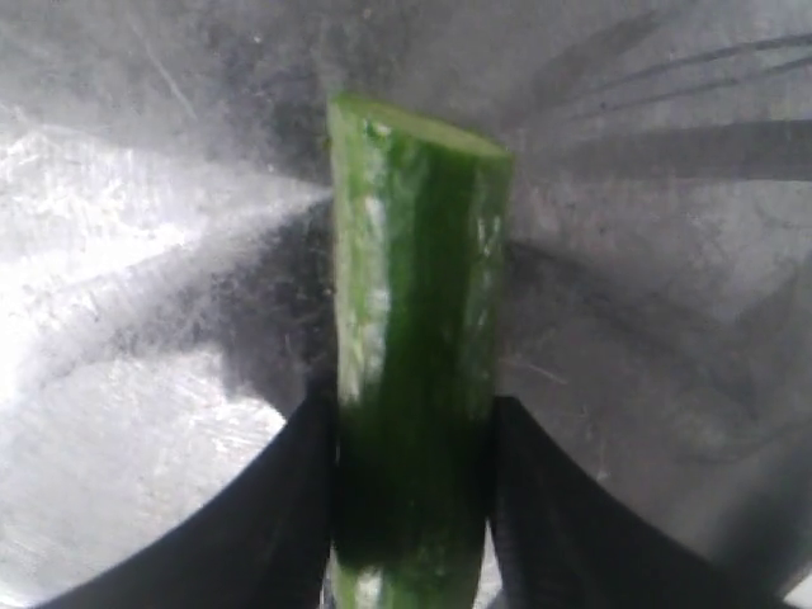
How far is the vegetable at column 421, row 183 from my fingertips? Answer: The fingertips are 2.2 in from the vegetable at column 421, row 183.
